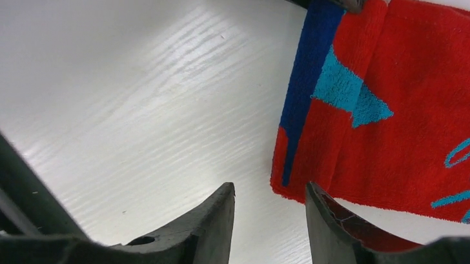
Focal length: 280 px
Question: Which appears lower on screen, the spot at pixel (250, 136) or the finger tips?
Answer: The finger tips.

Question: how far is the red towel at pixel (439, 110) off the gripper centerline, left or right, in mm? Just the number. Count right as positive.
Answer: 108

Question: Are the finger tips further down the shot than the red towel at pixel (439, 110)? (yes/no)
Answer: Yes.

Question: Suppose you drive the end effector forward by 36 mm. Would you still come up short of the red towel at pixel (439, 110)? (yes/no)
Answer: Yes.

